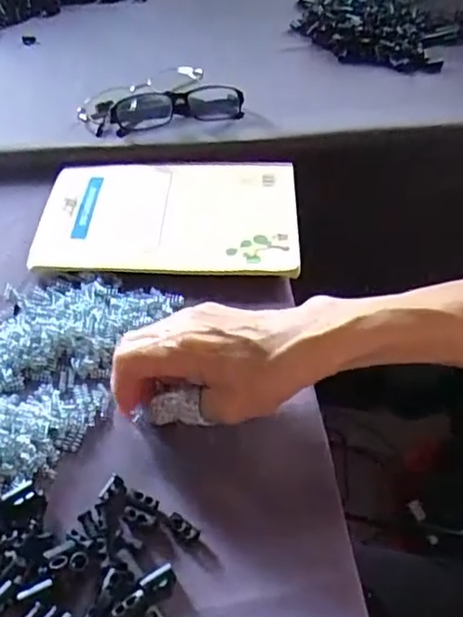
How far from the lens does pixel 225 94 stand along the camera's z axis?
0.581 metres

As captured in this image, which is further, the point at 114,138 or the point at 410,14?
the point at 410,14

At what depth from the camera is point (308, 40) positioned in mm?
687

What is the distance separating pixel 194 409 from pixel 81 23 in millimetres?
646

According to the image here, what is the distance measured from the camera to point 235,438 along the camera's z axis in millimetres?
363

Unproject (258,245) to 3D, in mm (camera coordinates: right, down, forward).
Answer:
(21, -50, 461)

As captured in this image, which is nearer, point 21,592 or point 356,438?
point 21,592

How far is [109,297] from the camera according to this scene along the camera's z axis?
432 mm

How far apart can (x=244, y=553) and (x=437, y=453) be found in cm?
57.4

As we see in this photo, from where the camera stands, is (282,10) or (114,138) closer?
(114,138)

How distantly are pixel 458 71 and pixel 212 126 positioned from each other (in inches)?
11.20

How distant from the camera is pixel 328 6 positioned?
0.724 metres

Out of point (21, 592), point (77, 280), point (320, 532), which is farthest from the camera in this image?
point (77, 280)

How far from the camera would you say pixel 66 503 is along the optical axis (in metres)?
0.335

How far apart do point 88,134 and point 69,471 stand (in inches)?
13.30

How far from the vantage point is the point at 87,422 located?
0.369 meters

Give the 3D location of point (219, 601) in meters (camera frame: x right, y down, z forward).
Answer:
(-0.007, 0.146, 0.307)

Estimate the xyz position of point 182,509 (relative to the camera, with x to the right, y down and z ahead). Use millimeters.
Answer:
(-27, 111, 333)

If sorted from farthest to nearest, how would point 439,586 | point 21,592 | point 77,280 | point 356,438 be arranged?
point 356,438, point 77,280, point 439,586, point 21,592

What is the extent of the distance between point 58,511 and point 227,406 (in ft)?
0.368

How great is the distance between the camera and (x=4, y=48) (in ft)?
2.277

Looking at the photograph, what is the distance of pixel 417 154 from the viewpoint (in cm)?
58.5

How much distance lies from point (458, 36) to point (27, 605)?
2.304 ft
